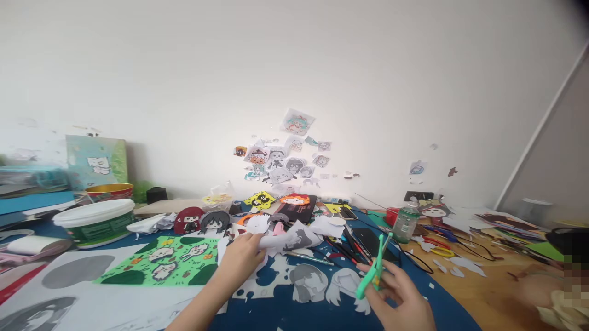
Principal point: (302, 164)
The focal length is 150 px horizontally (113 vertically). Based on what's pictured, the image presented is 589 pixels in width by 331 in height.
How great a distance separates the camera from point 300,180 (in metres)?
0.78

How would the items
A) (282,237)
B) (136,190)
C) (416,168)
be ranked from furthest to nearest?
(416,168) > (136,190) > (282,237)

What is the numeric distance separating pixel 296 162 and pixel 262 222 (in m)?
0.38

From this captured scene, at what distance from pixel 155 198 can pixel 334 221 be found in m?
0.80

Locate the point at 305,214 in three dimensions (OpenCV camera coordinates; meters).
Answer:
(0.011, 0.257, 0.573)

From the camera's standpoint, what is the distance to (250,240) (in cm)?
31.9

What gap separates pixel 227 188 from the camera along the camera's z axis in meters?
0.54

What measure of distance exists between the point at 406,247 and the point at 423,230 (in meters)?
0.16

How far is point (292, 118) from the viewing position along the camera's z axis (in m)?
0.68

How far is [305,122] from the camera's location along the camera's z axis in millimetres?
691

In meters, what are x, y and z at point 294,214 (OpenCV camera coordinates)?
(-0.035, 0.257, 0.571)

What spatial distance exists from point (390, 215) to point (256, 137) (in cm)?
78.9

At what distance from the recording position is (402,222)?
0.57m

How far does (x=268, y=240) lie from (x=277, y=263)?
0.10 meters

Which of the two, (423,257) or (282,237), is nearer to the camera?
(282,237)

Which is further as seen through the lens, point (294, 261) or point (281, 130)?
point (281, 130)

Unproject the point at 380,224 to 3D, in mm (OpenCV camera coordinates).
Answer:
(364, 372, 687)

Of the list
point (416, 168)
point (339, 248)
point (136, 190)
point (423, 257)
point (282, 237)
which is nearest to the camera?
point (282, 237)

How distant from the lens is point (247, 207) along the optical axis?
673mm

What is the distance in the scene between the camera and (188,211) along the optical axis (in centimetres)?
51.0

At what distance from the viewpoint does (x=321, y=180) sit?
2.597 feet

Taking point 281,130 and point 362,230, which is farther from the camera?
point 281,130

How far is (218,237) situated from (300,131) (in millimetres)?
620
